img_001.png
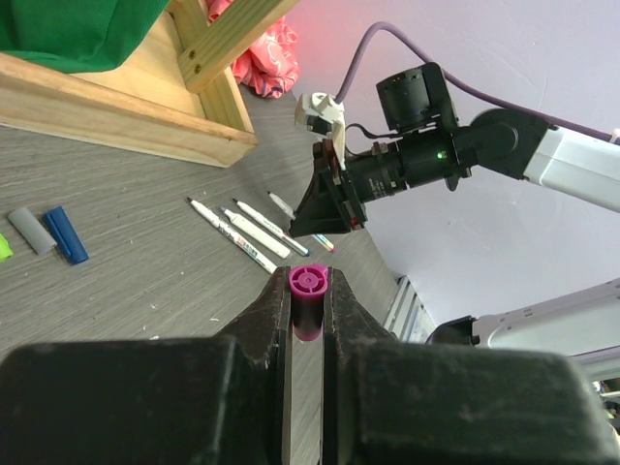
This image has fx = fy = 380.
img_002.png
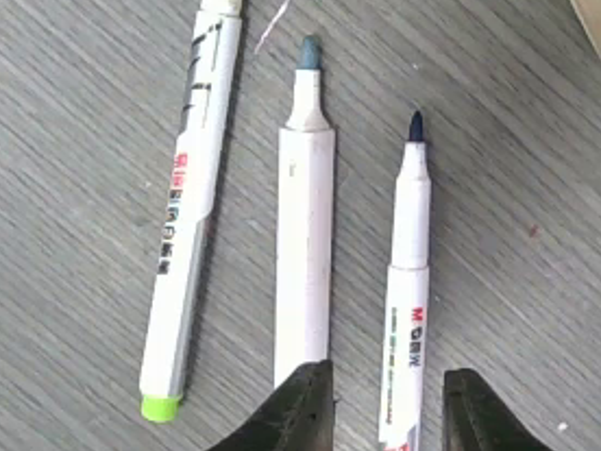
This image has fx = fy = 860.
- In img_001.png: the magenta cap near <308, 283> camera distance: 12.0 centimeters
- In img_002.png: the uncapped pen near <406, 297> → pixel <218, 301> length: 4.8 centimeters
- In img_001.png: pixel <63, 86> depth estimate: 25.1 centimeters
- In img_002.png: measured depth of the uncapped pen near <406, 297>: 20.0 centimeters
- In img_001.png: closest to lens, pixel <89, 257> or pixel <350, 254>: pixel <89, 257>
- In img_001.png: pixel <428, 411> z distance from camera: 3.1 centimeters
